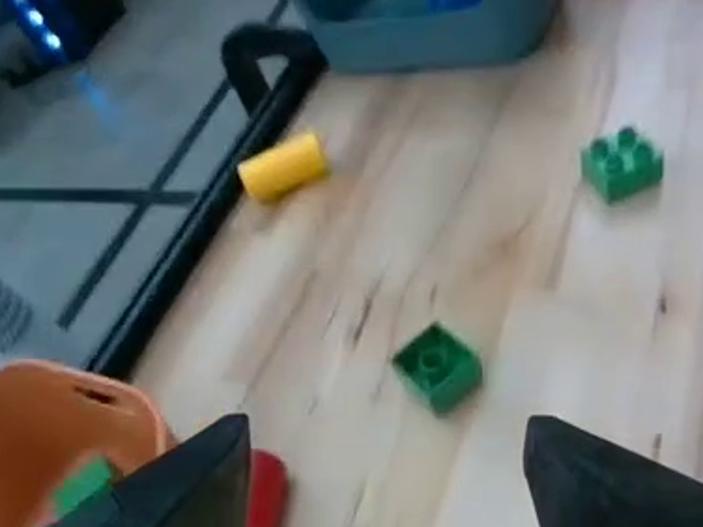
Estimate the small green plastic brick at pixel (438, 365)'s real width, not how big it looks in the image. My estimate is 3.8 centimeters.
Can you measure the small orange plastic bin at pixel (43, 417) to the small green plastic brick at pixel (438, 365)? Roughly 21.6 centimeters.
